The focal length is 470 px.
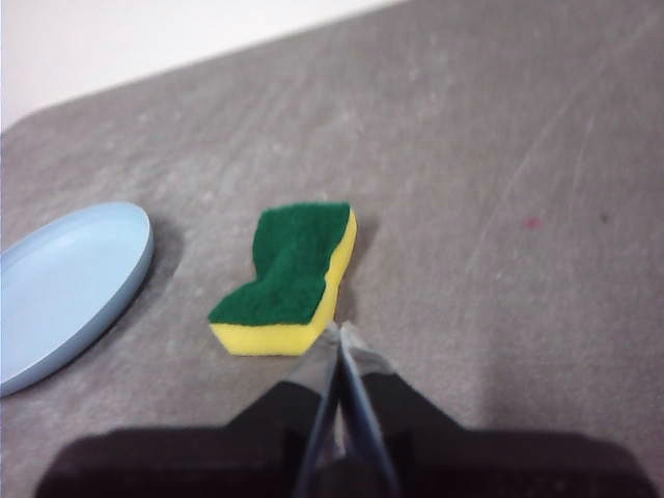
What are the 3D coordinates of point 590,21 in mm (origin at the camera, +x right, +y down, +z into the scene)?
(233, -211, 436)

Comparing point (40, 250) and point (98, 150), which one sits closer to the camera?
point (40, 250)

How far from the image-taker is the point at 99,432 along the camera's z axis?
0.898 feet

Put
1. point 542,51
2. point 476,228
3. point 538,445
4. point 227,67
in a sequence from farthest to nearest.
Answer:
point 227,67 → point 542,51 → point 476,228 → point 538,445

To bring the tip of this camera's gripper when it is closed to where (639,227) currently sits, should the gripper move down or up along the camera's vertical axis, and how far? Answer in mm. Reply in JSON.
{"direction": "up", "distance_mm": 36}

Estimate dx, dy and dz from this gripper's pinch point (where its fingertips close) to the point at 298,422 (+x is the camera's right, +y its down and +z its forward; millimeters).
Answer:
(-7, 4, -53)

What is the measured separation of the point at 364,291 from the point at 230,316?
0.264 feet

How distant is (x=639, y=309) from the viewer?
0.217 meters

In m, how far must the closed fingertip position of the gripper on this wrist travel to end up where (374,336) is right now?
0.128

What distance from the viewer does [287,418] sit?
0.082 m

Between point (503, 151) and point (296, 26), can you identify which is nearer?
point (503, 151)

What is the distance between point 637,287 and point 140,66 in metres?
0.867

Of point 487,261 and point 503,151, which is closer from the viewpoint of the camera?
point 487,261

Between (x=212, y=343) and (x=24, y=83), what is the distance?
897 mm

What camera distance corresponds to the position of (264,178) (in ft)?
1.406

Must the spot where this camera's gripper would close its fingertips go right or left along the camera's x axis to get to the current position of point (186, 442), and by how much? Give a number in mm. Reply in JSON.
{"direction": "left", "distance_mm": 18}

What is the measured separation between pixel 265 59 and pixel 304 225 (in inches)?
18.96

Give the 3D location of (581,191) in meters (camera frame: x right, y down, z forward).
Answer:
(0.146, -0.034, 0.284)

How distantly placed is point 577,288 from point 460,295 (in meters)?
0.057

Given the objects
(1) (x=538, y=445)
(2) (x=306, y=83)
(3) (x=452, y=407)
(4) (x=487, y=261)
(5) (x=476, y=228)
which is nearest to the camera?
(1) (x=538, y=445)

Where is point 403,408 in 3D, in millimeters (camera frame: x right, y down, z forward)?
(12, 30, 86)

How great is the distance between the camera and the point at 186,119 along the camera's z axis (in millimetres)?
616

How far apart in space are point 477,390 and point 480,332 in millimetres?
32

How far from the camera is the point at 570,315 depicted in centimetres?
22.7

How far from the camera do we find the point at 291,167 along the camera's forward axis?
0.428 meters

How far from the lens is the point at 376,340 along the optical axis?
25.5 cm

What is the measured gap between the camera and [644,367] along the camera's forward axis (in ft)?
0.648
